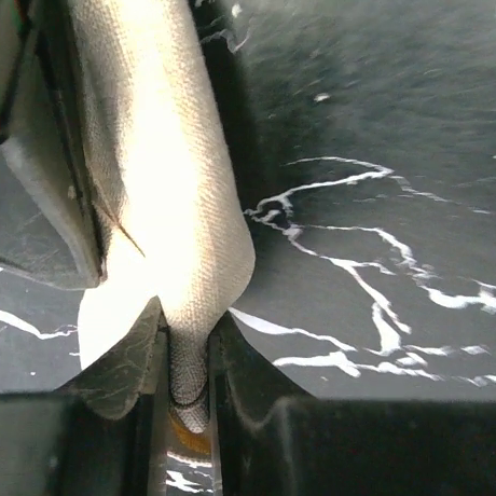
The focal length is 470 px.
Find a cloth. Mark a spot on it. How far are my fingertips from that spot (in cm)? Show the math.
Where the fingertips would meet: pixel (190, 308), depth ~ 14.9 cm
Cloth: pixel (178, 247), depth ~ 12.1 cm
Ahead = object depth - fingertip depth = 12.1 - 14.9 = -2.8 cm
Right of the fingertips ~ -0.3 cm
Down from the fingertips ~ -1.9 cm
Straight-line distance = sqrt(ahead**2 + right**2 + down**2) = sqrt((-2.8)**2 + (-0.3)**2 + (-1.9)**2) = 3.4 cm
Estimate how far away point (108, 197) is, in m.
0.131
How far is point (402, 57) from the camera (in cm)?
10.7
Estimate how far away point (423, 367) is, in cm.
16.0
